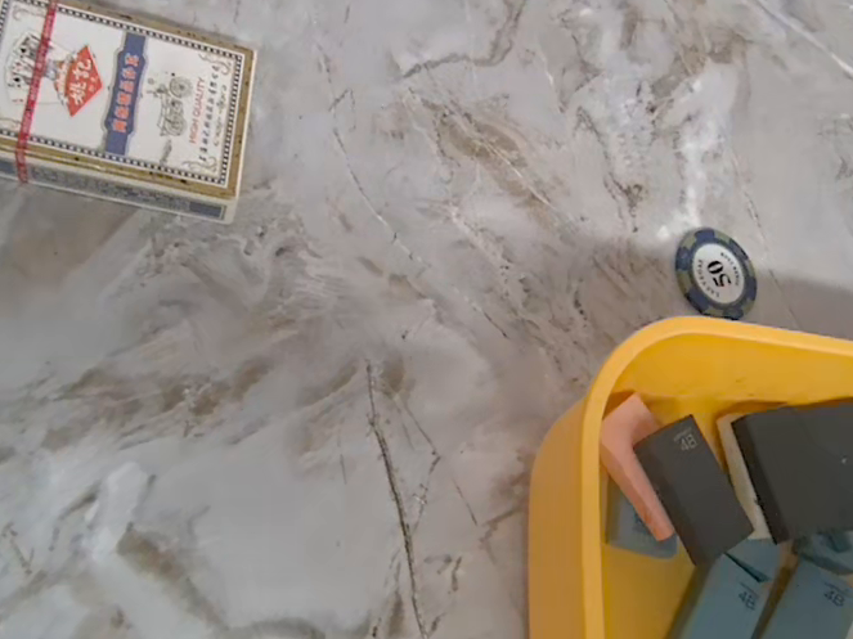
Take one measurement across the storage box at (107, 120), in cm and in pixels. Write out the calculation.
Real size ≈ 6.3 cm
Opposite edges: (91, 195), (130, 14)
Size in pixels = √((130 − 91)² + (195 − 14)²) = 185 px
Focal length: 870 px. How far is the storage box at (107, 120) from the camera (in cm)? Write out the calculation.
Depth = focal length × real size ÷ size in pixels = 870 × 6.3 ÷ 185 = 29.6 cm
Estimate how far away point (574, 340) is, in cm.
34.4
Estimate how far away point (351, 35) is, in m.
0.355
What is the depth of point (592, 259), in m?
0.359
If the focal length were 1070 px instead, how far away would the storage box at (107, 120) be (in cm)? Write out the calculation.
Depth = focal length × real size ÷ size in pixels = 1070 × 6.3 ÷ 185 = 36.4 cm
